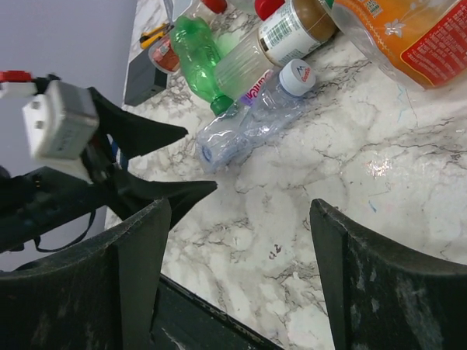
Q1. With the camera looking straight north, which compass direction, west or east, leads from the green bottle at [196, 49] toward the orange juice bottle at [425, 28]?
A1. east

Q2. Suppose the green bottle at [196, 49] gets packed so it sits right over the orange juice bottle at [425, 28]. In the photo, does the green bottle at [196, 49] move right or left?
A2. right

Q3. If the camera were focused on the orange juice bottle at [425, 28], would switching to the green bottle at [196, 49] mean focusing nearer?
A3. no

